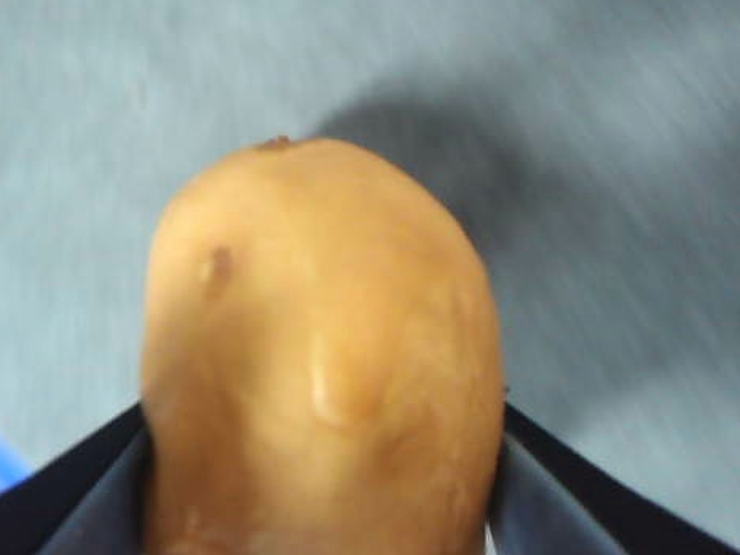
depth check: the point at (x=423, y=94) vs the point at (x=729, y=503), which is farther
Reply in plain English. Seen from the camera, of the point at (x=423, y=94) and the point at (x=729, y=503) the further one is the point at (x=729, y=503).
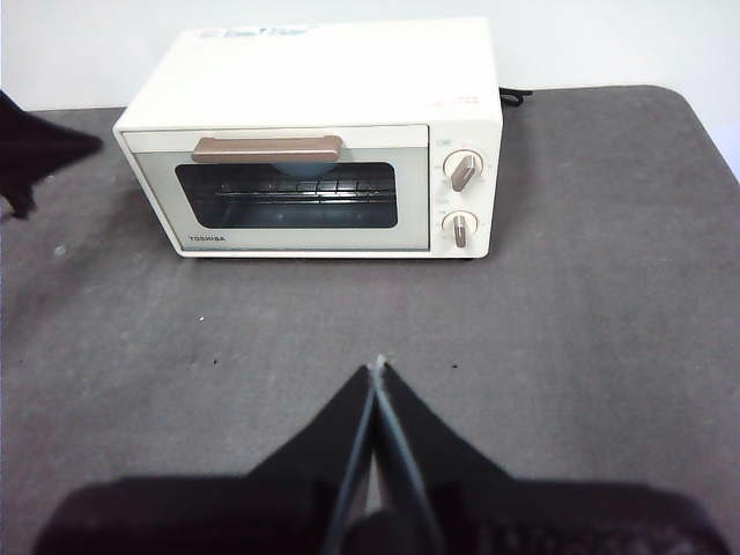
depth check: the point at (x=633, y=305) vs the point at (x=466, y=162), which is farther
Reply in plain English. Seen from the camera, of the point at (x=633, y=305) and the point at (x=466, y=162) the further one is the point at (x=633, y=305).
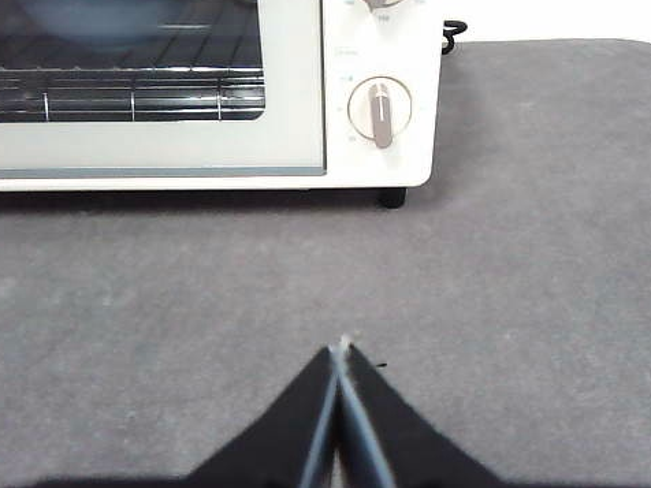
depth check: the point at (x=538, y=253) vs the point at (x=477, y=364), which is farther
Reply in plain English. Seen from the camera, of the point at (x=538, y=253) and the point at (x=477, y=364) the further one is the point at (x=538, y=253).
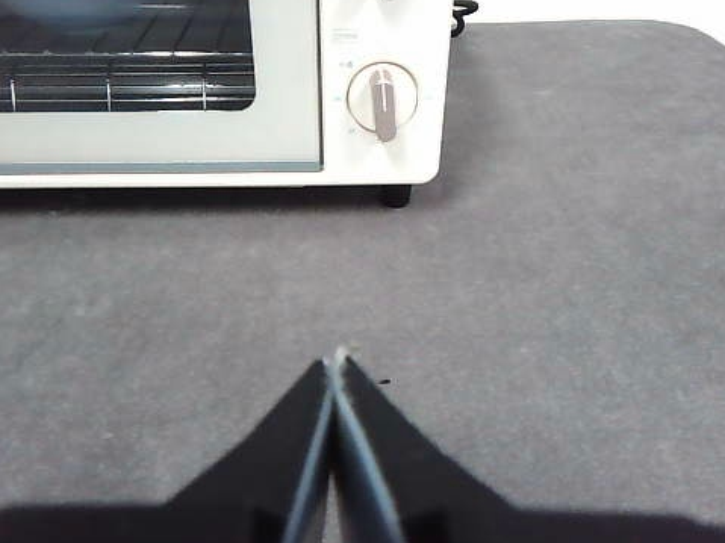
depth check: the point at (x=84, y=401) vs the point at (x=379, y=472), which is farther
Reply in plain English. Seen from the camera, of the point at (x=84, y=401) and the point at (x=379, y=472) the further one is the point at (x=84, y=401).
